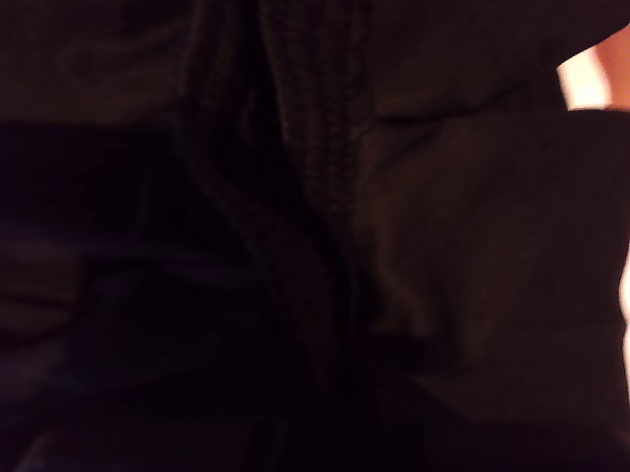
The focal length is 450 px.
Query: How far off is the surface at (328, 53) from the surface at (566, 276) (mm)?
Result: It's about 154 millimetres.
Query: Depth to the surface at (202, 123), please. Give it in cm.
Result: 18.2 centimetres from the camera.
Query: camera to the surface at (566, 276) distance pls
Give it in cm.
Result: The camera is 21.9 centimetres from the surface at (566, 276).
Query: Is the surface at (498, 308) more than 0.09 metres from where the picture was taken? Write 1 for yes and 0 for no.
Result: 1
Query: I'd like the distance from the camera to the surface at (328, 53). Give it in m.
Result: 0.187 metres from the camera.
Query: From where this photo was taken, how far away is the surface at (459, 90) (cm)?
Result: I'd say 20.8 centimetres.
